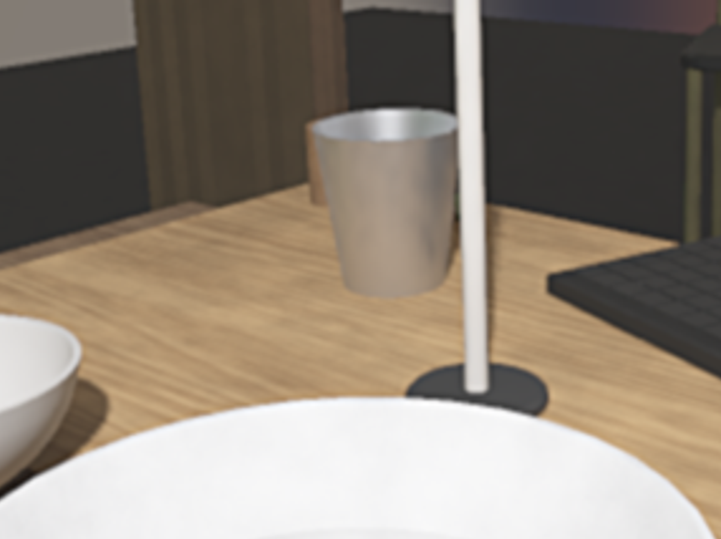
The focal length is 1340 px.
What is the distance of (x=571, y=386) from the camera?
0.64 metres

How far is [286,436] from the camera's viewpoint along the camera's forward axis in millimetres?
521

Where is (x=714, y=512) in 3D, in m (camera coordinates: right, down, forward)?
(0.137, 0.094, 0.516)

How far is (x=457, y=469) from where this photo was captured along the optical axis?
0.51 meters

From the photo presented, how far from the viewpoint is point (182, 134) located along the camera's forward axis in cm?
262.3

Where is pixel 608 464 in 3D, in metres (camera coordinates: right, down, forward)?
(0.087, 0.068, 0.469)

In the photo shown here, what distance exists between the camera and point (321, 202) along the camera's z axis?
960 millimetres

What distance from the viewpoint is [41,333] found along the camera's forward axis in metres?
0.61

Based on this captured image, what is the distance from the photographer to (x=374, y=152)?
73.2 cm

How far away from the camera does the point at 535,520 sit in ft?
1.59

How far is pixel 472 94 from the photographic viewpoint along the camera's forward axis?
57.4 cm
